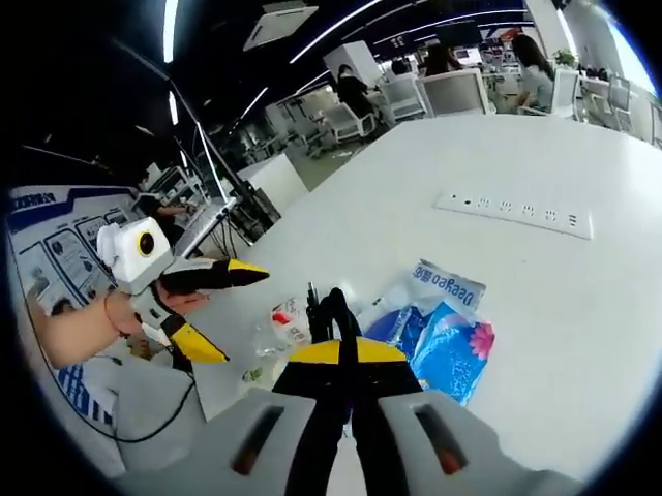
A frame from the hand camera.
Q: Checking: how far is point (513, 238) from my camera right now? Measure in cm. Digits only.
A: 24.3
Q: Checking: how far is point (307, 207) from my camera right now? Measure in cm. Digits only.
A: 64.0
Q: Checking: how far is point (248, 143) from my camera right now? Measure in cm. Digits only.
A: 456.5
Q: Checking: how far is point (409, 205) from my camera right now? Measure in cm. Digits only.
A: 41.8
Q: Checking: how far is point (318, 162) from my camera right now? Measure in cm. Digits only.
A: 383.8
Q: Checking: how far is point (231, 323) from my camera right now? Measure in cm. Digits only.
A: 39.4
